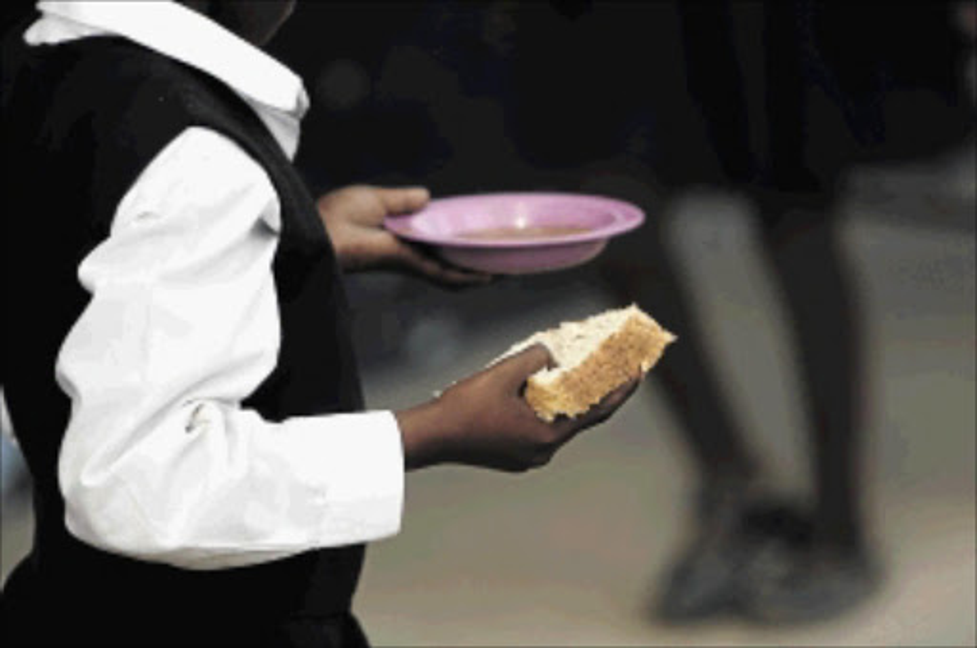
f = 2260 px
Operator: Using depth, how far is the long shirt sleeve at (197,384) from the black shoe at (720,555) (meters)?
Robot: Roughly 1.24 m.
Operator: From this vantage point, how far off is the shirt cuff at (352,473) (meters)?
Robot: Roughly 1.35 m.
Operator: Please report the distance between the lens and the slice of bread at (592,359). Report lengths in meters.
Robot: Roughly 1.41 m.
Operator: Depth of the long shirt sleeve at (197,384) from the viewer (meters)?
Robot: Roughly 1.30 m.
